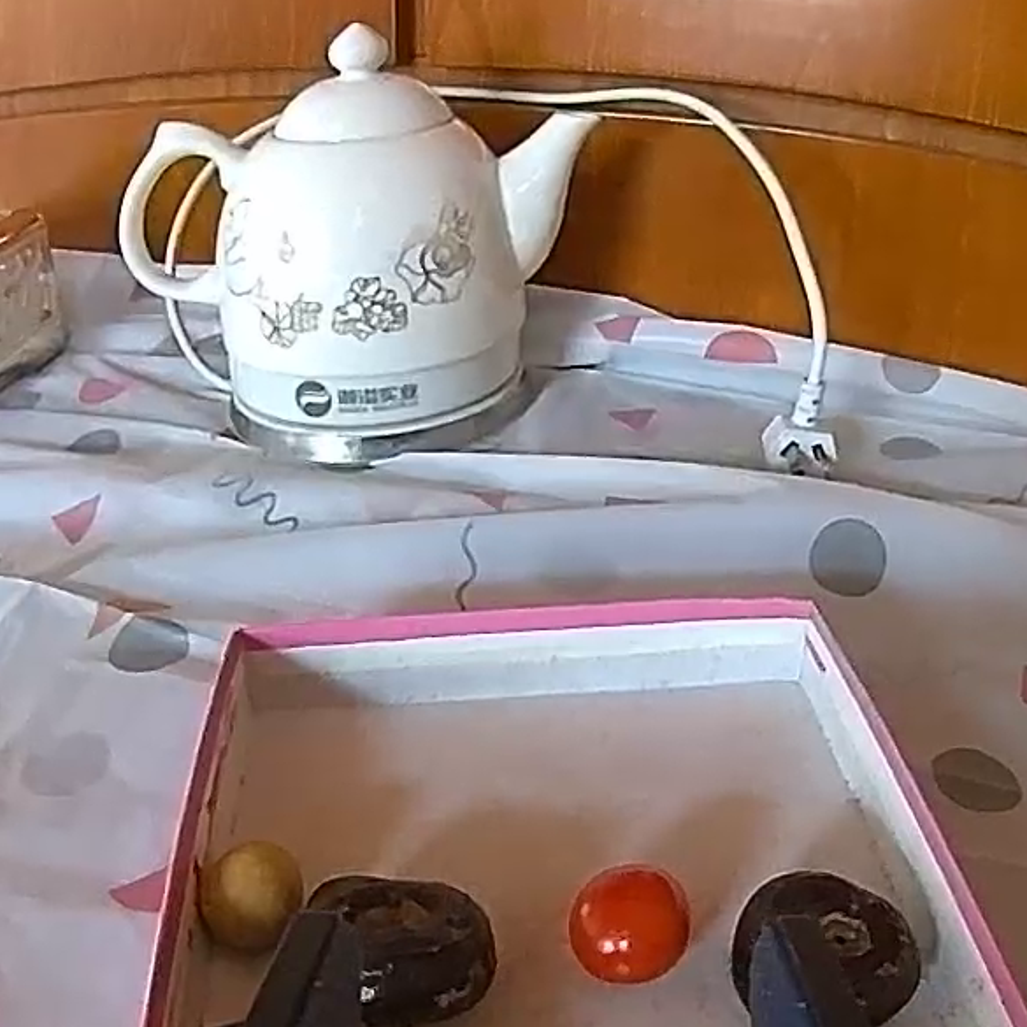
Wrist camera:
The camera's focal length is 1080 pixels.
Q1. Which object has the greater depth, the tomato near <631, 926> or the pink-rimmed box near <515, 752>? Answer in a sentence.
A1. Of the pair the tomato near <631, 926> and the pink-rimmed box near <515, 752>, the one farther out is the pink-rimmed box.

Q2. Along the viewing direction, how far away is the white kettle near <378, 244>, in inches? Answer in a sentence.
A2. Along the camera's viewing axis, the white kettle near <378, 244> is 17.1 inches out.

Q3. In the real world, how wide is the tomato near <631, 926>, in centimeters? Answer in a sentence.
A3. The tomato near <631, 926> measures 2.8 centimeters across.

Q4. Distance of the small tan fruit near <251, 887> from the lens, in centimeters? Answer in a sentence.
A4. The camera sees the small tan fruit near <251, 887> at a depth of 24.9 centimeters.

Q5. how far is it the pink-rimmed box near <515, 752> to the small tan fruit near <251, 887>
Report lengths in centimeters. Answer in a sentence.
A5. The real-world distance between the pink-rimmed box near <515, 752> and the small tan fruit near <251, 887> is approximately 9.9 centimeters.

